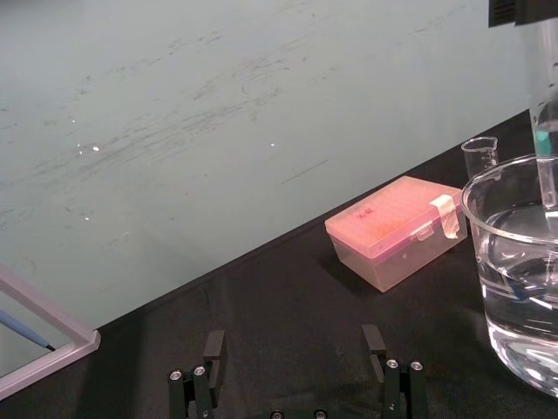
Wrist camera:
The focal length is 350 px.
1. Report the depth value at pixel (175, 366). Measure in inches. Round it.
13 in
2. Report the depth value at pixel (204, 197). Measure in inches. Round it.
27 in
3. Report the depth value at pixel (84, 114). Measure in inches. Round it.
22 in
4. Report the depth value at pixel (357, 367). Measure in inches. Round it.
10 in
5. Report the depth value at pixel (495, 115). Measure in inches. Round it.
33 in
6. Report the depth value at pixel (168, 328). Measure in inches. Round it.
15 in
